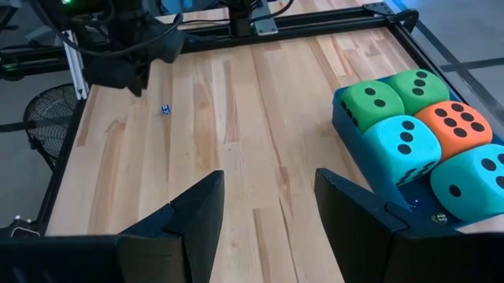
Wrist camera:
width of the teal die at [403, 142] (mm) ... 85
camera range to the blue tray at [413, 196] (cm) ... 38
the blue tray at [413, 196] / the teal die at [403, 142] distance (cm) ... 9
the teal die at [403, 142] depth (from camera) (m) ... 0.35
